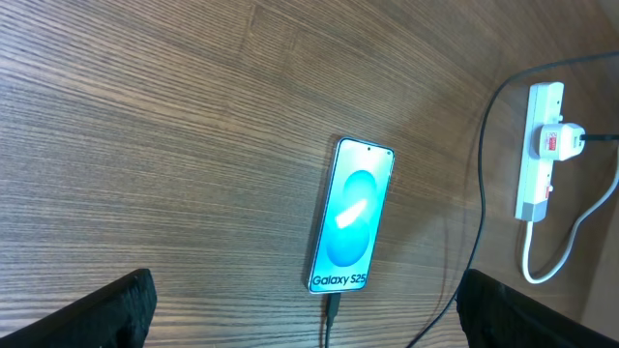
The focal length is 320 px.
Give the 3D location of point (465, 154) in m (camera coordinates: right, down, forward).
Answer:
(0.193, -0.026, 0.387)

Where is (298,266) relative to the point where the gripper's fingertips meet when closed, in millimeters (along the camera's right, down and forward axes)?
(-10, 49, 187)

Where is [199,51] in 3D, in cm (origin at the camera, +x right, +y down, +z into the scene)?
(-7.5, -8.3, 21.1)

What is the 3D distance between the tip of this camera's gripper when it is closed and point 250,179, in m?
0.16

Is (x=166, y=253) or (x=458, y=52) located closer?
(x=166, y=253)

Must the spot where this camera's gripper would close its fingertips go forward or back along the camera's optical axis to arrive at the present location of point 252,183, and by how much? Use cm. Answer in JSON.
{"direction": "forward", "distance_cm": 15.2}

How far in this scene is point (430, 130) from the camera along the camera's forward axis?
347mm

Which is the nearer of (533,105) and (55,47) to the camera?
(55,47)

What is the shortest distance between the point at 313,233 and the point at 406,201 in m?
0.12

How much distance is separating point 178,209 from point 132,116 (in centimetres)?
6.8

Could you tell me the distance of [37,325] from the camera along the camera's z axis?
0.199 feet

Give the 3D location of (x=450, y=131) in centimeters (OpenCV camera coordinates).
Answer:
(16.4, -5.0, 36.4)

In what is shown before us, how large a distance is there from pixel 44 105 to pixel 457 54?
14.76 inches

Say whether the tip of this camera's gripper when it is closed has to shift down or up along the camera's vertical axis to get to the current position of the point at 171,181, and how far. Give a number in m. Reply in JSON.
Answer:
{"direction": "up", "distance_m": 0.029}

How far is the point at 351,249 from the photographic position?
0.986 ft

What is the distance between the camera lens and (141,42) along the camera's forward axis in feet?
0.63

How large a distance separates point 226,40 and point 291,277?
0.20m

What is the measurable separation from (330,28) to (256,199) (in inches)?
6.08

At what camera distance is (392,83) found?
30.6 cm

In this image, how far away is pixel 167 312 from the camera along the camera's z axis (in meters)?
0.23

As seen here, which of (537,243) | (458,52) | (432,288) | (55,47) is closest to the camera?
(55,47)

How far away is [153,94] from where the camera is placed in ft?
0.66

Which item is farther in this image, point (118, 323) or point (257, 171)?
point (257, 171)

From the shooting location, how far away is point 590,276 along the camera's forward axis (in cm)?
72.3

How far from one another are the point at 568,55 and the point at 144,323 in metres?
0.65

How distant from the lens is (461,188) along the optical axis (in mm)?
395

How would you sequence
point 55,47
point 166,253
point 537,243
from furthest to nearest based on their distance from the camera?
1. point 537,243
2. point 166,253
3. point 55,47
